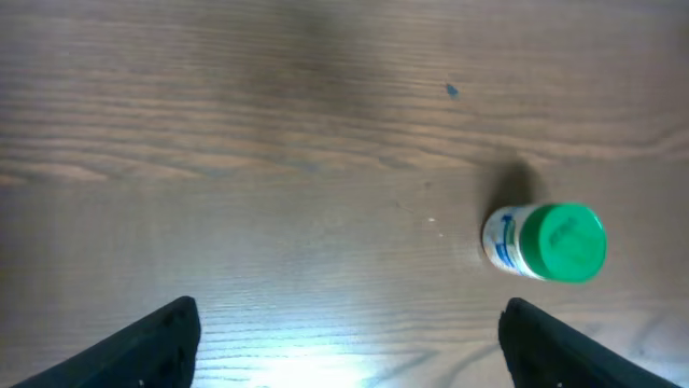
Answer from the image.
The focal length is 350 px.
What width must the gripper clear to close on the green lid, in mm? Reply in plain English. 69 mm, roughly.
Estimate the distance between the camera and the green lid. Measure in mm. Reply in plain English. Roughly 280 mm from the viewpoint.
